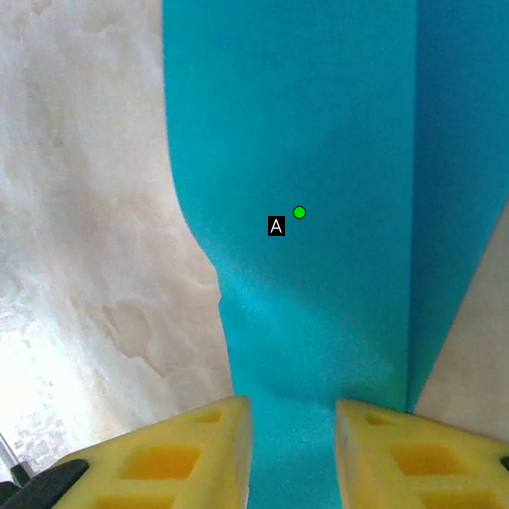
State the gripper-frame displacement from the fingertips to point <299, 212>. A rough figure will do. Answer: left 0 centimetres / up 5 centimetres / forward 1 centimetre
